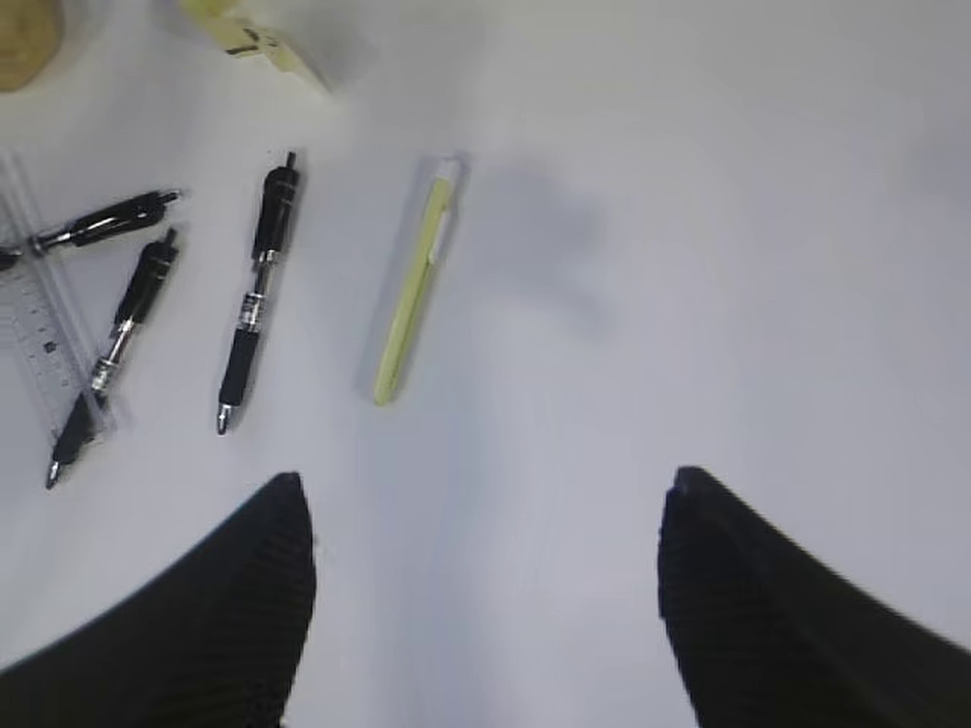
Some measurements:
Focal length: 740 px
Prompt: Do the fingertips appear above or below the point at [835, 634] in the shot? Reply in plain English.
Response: The fingertips appear above the point at [835, 634] in the shot.

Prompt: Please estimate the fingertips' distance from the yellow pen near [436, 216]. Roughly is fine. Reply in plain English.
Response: roughly 10 inches

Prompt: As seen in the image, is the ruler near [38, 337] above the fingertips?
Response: Yes.

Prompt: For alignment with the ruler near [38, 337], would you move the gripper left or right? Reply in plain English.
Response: Left, judging by the image.

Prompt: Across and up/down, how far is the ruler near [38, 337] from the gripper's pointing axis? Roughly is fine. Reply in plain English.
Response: Go 9 inches left and 4 inches down.

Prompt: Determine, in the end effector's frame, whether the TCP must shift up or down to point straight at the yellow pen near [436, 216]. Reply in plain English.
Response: Go down.

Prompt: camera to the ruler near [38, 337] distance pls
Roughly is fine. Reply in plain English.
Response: 15 inches or so.

